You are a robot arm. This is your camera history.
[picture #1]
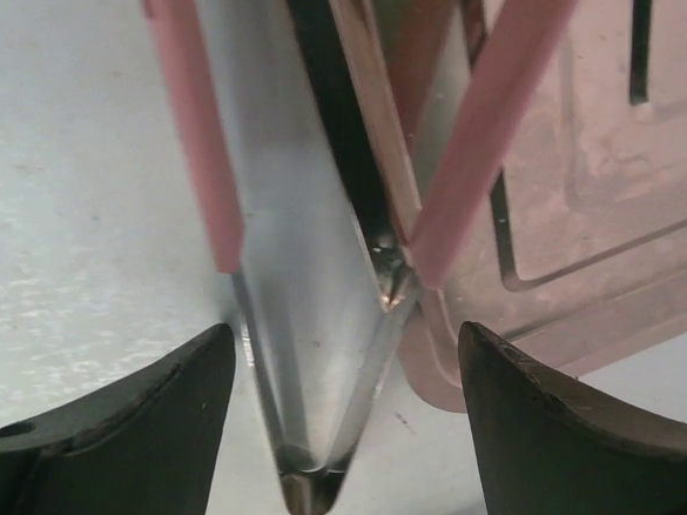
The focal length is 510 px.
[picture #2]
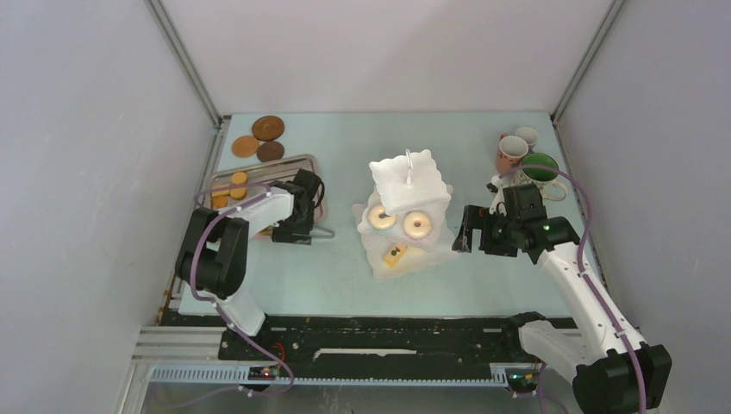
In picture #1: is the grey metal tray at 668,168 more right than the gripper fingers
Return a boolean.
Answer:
True
